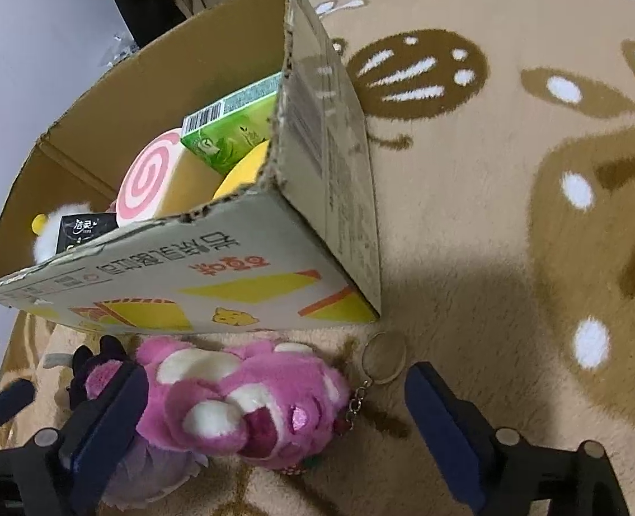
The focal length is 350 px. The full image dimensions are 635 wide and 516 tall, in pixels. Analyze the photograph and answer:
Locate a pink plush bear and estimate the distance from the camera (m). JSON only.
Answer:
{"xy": [244, 402], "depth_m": 0.111}

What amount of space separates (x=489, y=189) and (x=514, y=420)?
4.44 inches

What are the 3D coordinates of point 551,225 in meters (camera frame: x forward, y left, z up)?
(0.142, -0.117, 0.017)

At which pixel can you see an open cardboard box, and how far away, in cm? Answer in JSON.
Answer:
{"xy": [221, 263], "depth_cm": 10.0}

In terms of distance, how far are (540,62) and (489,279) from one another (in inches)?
7.01

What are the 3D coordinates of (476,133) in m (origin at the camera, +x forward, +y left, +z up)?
(0.180, -0.096, 0.073)

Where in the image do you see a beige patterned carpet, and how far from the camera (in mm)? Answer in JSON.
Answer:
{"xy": [558, 234], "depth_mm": 139}

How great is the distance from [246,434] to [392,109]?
0.208 metres

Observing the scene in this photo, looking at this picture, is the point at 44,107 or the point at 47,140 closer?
the point at 47,140

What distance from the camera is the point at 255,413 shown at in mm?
111

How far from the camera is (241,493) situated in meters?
0.143

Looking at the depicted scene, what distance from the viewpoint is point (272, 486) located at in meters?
0.140

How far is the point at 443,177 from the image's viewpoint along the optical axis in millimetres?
178

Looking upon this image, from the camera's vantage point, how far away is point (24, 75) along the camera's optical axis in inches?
26.74

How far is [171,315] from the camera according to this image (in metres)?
0.154

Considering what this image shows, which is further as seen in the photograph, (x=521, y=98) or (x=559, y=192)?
(x=521, y=98)

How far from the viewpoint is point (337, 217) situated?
0.106 m

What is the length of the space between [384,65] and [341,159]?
16.3 centimetres

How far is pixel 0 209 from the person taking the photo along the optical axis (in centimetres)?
72.8

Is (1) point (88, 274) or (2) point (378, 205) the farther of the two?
(2) point (378, 205)

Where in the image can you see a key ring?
(384, 355)
